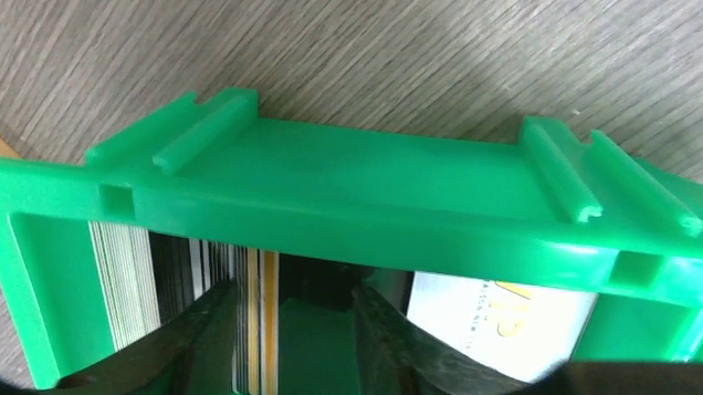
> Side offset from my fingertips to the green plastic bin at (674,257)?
Right by 62 mm
